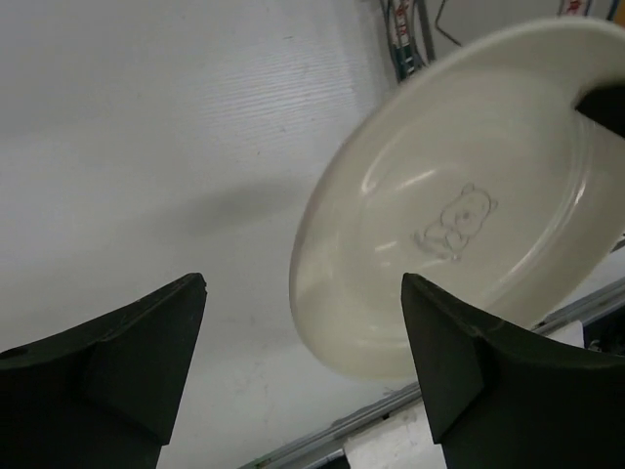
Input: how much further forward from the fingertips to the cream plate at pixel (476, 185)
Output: Roughly 6 cm.
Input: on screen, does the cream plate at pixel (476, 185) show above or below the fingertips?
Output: The cream plate at pixel (476, 185) appears above the fingertips in the picture.
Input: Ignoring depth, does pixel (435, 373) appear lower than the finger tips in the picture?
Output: Yes.
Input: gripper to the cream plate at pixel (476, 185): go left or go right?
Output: From what I can see, right.
